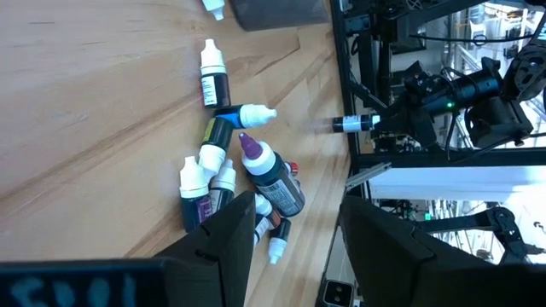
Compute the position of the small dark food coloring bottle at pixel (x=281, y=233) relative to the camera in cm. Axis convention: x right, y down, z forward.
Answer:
(0.6, 6.6, 23.5)
